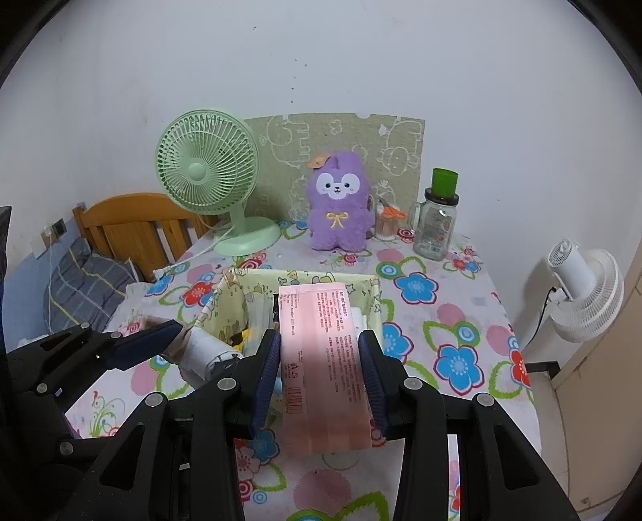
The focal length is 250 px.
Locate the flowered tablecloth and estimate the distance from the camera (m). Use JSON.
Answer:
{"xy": [442, 321], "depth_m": 0.355}

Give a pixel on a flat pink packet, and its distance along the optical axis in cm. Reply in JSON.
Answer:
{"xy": [321, 340], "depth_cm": 11.8}

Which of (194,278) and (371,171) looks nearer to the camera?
(194,278)

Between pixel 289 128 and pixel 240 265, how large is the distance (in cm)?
34.3

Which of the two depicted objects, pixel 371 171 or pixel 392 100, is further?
pixel 371 171

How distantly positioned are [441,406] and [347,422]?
5.1cm

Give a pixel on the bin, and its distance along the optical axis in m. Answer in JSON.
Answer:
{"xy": [231, 297], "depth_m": 0.312}

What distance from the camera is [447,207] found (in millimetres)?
417

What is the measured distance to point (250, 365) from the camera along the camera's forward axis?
9.0 cm

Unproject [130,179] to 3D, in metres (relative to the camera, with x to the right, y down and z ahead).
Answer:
(-0.687, -0.347, 0.656)

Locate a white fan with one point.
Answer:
(581, 293)

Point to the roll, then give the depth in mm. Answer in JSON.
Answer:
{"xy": [208, 354], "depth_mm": 126}

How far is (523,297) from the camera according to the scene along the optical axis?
25.01 inches

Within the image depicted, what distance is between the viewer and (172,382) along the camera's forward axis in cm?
28.1

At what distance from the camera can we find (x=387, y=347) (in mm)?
326

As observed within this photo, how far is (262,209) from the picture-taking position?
0.659 metres

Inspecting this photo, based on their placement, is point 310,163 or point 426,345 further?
point 310,163

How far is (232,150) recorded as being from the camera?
1.192 feet

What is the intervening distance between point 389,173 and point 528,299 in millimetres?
665

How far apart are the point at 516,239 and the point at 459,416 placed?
2.354 ft

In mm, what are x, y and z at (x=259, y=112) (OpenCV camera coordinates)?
(-146, -394, 494)

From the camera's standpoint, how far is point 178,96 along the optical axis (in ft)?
1.545
